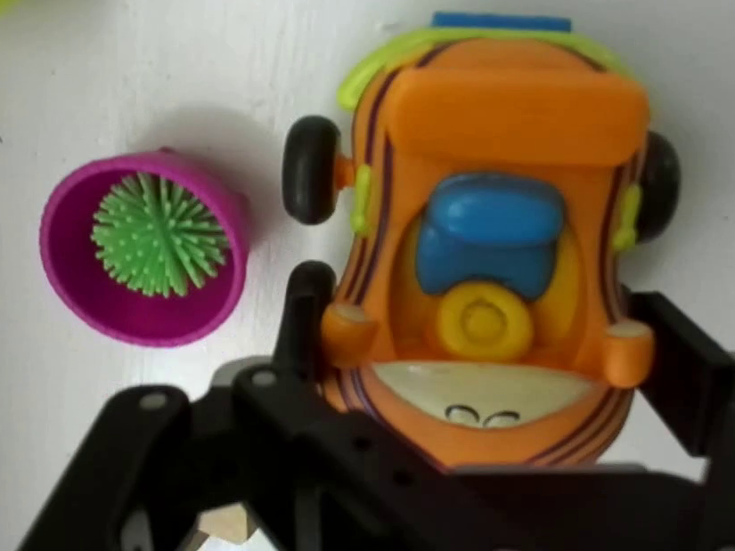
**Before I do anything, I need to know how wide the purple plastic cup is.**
0.057 m

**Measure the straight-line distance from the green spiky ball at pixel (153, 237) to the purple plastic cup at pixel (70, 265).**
0.026 m

